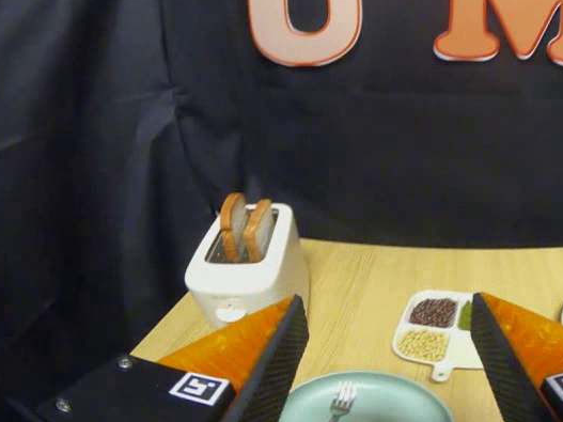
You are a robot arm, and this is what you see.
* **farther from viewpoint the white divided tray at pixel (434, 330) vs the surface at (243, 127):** the surface at (243, 127)
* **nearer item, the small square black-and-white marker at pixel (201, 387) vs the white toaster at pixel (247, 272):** the small square black-and-white marker
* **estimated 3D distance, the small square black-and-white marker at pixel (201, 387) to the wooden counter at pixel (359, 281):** 56.0 centimetres
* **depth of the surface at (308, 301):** 57.1 centimetres
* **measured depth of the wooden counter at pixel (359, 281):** 61.1 centimetres
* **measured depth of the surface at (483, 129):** 56.0 centimetres
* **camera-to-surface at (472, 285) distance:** 52.6 centimetres
